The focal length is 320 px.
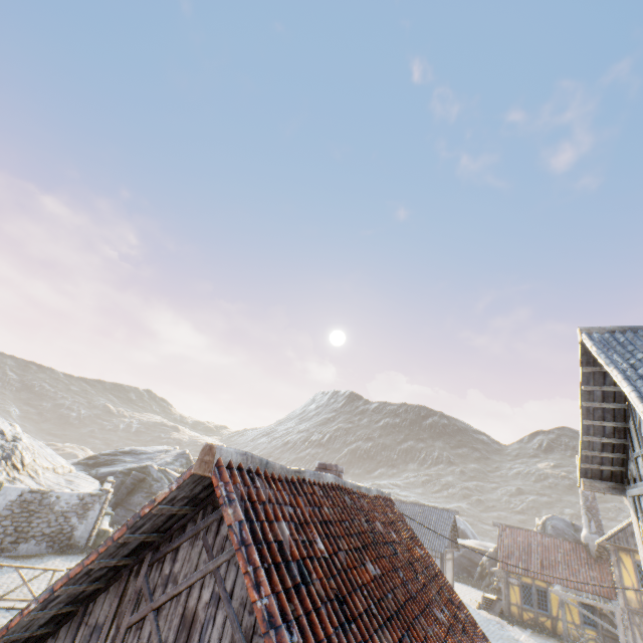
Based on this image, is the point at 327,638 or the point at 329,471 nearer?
the point at 327,638

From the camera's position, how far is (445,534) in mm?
26609

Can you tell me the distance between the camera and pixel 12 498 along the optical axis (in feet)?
52.9

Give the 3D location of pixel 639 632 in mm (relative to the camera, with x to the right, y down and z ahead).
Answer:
(17231, 16850, 17422)

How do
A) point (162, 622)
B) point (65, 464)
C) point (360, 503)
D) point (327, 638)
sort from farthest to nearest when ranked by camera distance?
1. point (65, 464)
2. point (360, 503)
3. point (162, 622)
4. point (327, 638)

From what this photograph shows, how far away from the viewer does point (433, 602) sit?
603 centimetres

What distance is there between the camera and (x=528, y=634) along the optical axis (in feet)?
66.8

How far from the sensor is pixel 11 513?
633 inches

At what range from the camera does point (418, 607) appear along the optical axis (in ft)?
17.2

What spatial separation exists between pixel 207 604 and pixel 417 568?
16.9 ft

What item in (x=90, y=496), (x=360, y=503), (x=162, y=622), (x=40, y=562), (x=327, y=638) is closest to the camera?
(x=327, y=638)

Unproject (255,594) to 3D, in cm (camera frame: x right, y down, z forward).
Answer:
(-55, 229, 270)

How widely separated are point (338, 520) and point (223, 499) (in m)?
2.65

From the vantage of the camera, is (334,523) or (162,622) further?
(334,523)

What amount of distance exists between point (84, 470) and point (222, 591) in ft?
133

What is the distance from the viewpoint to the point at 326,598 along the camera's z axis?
10.9 feet

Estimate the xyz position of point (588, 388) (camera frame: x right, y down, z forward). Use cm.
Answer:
(606, 152, 731)

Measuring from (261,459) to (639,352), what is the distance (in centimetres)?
710

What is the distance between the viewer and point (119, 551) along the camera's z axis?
12.3 ft

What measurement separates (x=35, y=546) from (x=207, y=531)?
68.8 feet

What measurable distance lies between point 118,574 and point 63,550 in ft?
67.8

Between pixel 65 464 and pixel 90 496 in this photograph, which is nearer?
pixel 90 496

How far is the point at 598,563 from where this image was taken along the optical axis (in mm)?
22234
